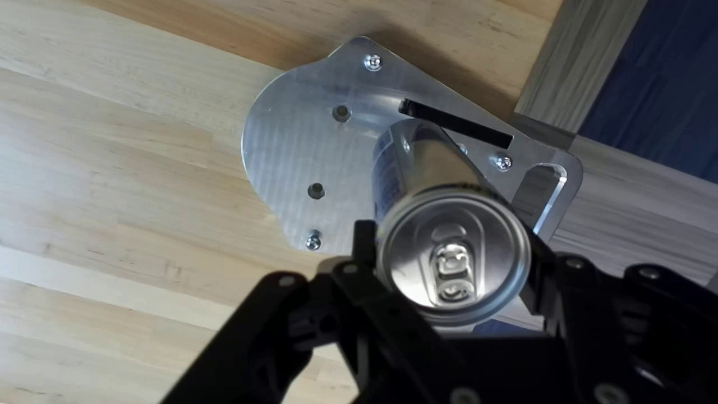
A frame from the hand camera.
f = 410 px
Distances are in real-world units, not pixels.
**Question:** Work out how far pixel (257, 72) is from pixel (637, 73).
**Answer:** Roughly 107.1cm.

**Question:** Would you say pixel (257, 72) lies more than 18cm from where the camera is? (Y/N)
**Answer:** Y.

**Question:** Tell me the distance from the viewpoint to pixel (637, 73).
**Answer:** Roughly 103.6cm.

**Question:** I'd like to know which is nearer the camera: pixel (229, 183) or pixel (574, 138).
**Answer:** Pixel (229, 183).

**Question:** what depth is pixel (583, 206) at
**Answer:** Roughly 116.9cm.

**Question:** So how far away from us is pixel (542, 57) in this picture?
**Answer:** Roughly 101.8cm.

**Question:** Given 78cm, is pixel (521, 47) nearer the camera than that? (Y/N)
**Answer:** Y.

